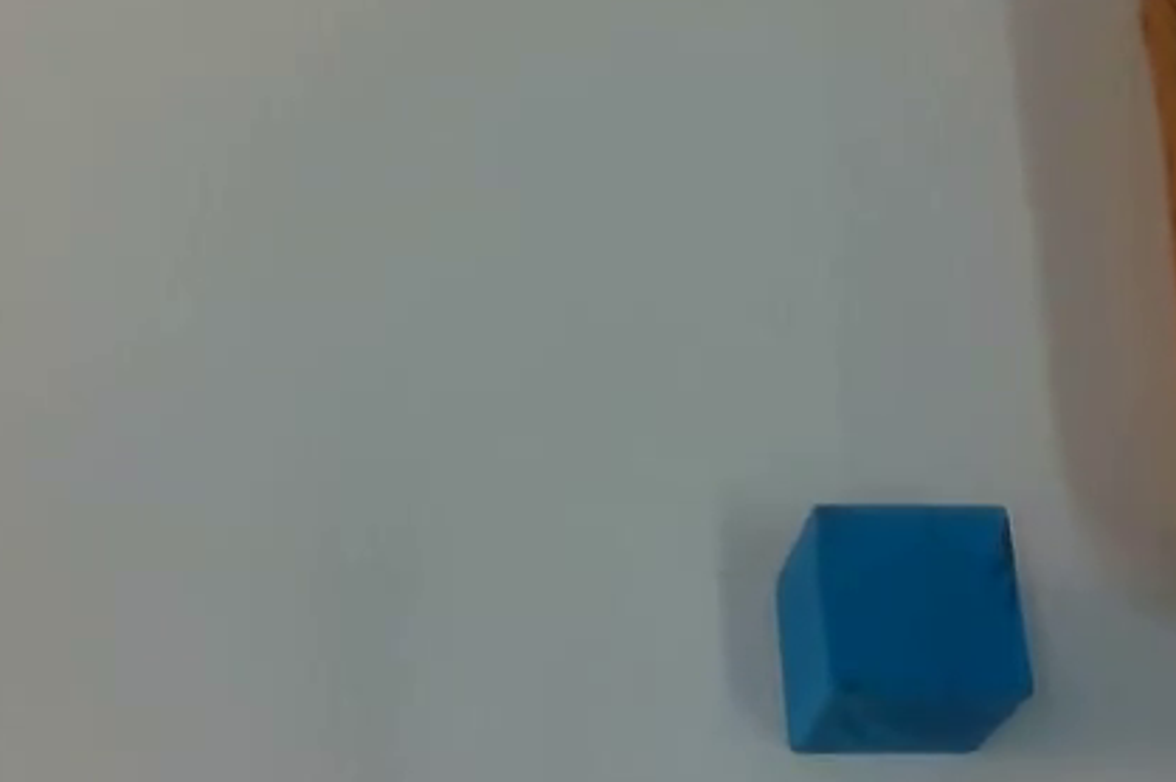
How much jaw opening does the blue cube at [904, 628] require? 6.3 cm
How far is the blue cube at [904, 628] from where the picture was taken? 41.0 cm
